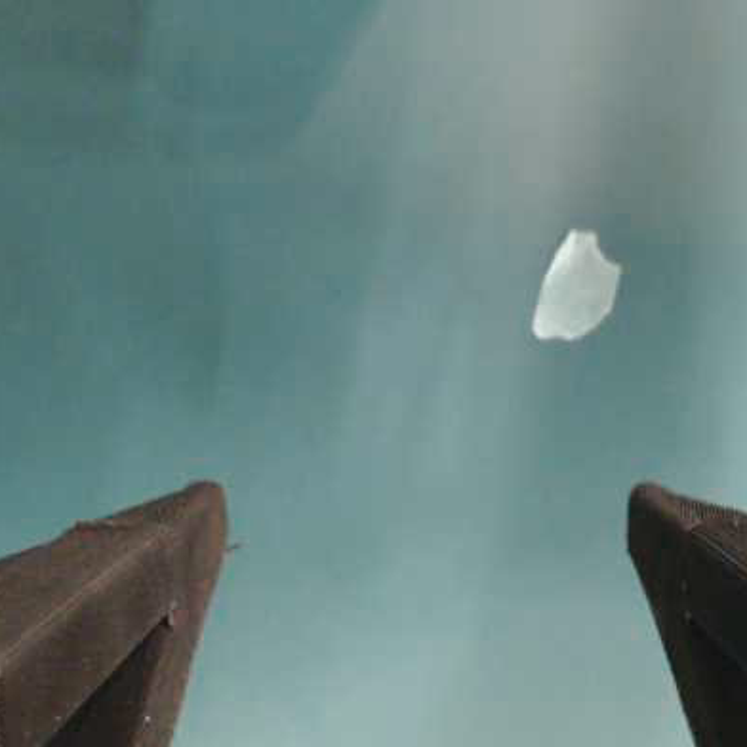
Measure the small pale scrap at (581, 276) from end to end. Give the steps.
Physical size ≈ 1.7 cm
Opposite edges: (566, 339), (592, 233)
Size in pixels = √((592 − 566)² + (339 − 233)²) = 109 px
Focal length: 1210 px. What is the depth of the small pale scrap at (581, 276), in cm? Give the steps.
Depth = focal length × physical size ÷ size in pixels = 1210 × 1.7 ÷ 109 = 18.9 cm
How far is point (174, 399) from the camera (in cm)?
18.5
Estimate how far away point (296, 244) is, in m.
0.188
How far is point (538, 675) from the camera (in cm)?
19.1
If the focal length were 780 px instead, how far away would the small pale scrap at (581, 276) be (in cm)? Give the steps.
Depth = focal length × physical size ÷ size in pixels = 780 × 1.7 ÷ 109 = 12.2 cm
